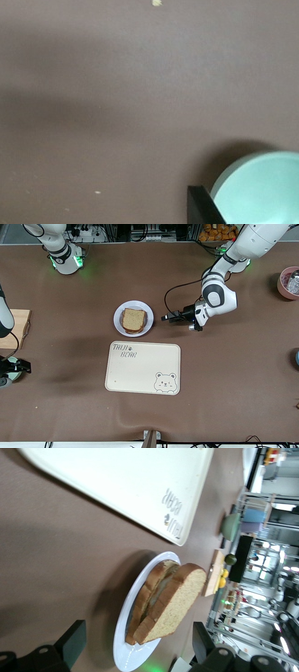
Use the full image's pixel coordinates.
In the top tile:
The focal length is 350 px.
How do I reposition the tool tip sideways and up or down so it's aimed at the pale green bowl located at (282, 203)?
Right: 19.4cm; down: 10.7cm.
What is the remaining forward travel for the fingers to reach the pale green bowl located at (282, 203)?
18.3cm.
